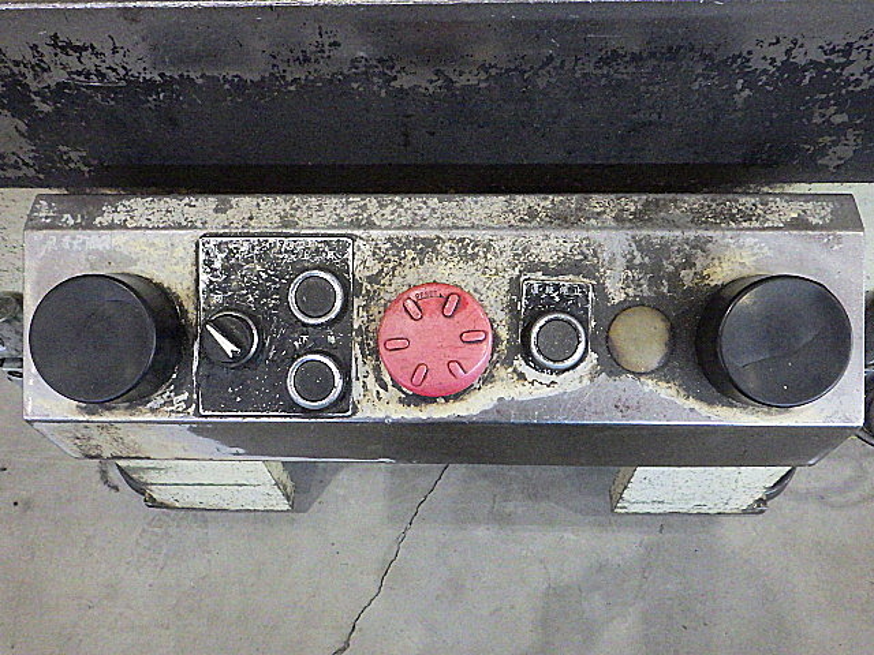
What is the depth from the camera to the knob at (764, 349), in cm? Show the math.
Opposite edges: (696, 341), (852, 341)
Real span parallel to the image plane ≈ 8.6 cm
Apparent span = 852 − 696 = 156 px
Focal length ≈ 710 px
Depth = focal length × real span ÷ apparent span = 710 × 8.6 ÷ 156 = 39.1 cm
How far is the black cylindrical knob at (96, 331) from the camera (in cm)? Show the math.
Opposite edges: (27, 338), (182, 338)
Real span parallel to the image plane ≈ 8.8 cm
Apparent span = 182 − 27 = 155 px
Depth = focal length × real span ÷ apparent span = 710 × 8.8 ÷ 155 = 40.3 cm
